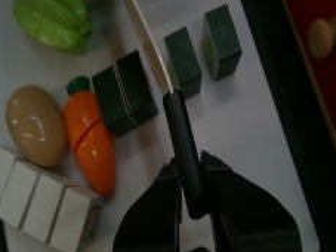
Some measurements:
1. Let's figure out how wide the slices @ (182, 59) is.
0.022 meters
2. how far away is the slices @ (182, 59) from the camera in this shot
0.210 meters
